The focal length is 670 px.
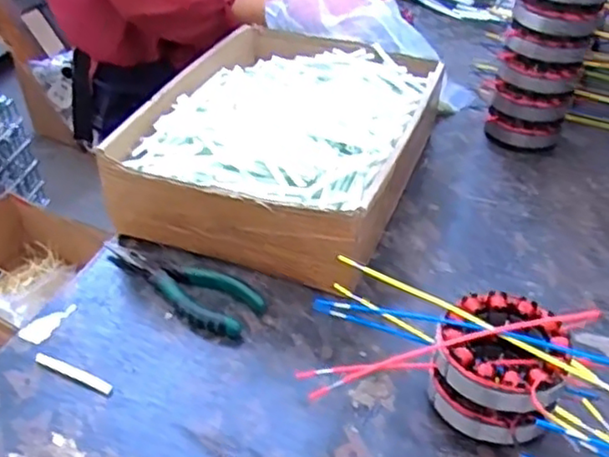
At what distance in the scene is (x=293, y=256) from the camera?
0.535 metres

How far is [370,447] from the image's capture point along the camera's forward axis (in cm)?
44.9

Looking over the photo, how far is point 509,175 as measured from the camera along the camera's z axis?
0.714 metres

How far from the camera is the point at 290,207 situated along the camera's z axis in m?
0.513

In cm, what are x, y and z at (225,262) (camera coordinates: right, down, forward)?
(-6.9, 3.0, 58.3)

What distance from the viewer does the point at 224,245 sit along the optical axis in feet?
1.866

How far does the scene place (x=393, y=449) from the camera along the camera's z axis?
0.448 metres

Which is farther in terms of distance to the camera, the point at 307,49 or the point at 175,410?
the point at 307,49

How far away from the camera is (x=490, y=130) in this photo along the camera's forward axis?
2.484 feet

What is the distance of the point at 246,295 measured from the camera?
548mm

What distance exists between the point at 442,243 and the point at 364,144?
11.7 cm

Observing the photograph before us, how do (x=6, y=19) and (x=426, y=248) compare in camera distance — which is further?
(x=6, y=19)

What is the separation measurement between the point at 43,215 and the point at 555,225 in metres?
0.829

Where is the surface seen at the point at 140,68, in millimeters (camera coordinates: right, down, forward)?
(-251, -246, 1024)

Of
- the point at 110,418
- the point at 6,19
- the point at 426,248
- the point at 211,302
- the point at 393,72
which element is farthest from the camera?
the point at 6,19

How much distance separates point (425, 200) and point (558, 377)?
28.9 cm

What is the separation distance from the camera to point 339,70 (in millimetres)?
739

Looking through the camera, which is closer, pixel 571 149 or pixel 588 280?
pixel 588 280

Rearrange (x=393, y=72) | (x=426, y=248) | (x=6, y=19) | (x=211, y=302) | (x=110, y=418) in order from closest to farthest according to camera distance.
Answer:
(x=110, y=418) < (x=211, y=302) < (x=426, y=248) < (x=393, y=72) < (x=6, y=19)

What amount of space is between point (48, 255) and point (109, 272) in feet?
2.086

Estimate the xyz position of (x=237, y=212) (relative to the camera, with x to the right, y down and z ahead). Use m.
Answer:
(-0.053, -0.013, 0.533)

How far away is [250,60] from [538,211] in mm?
348

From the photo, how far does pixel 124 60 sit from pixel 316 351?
67.2cm
